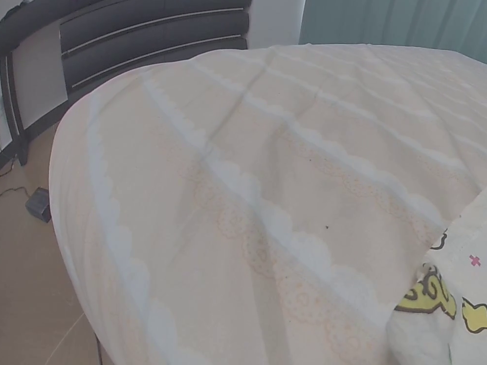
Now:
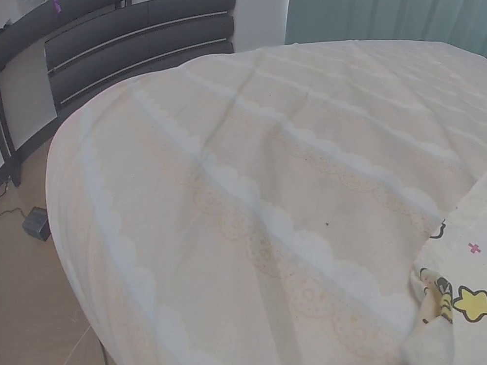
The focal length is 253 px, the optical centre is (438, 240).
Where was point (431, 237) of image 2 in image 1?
[431, 248]
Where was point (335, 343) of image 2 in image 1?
[327, 351]
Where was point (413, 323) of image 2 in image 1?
[410, 334]
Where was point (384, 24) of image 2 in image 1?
[398, 30]
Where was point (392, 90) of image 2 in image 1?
[402, 96]
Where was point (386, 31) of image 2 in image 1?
[399, 37]
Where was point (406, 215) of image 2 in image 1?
[408, 223]
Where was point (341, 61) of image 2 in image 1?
[352, 64]
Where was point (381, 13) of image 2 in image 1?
[395, 19]
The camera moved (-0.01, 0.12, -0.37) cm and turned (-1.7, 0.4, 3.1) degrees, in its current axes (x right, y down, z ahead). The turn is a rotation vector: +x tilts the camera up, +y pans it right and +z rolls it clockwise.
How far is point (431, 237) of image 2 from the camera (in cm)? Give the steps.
In image 1: (431, 248)
Lens distortion: small
With the camera's turn undone = (431, 248) rotated by (1.7, -0.4, -3.1) degrees = (429, 241)
Shift in y = 241 - 237 = 4 px, too small to triangulate
Estimated depth ≈ 14.8 cm
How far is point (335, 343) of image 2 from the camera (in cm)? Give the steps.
In image 1: (327, 351)
Lens distortion: too large to triangulate
Estimated depth ≈ 9.5 cm
